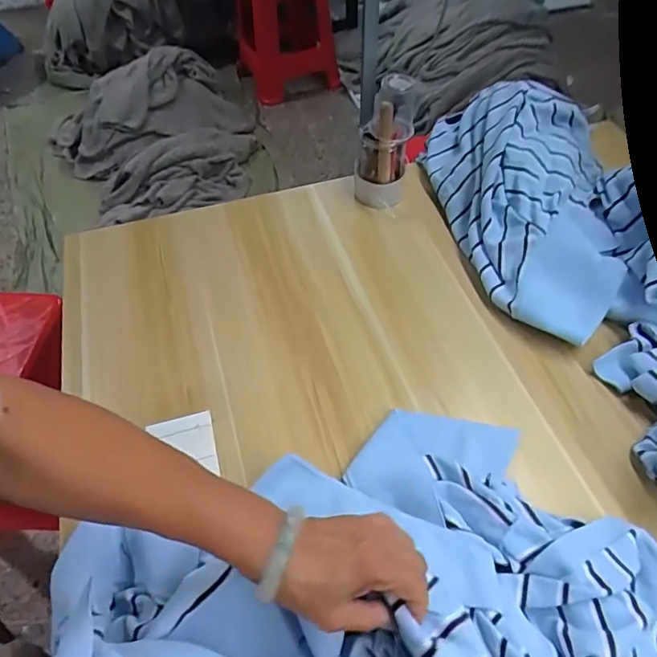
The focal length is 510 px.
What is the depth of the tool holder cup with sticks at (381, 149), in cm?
78.0
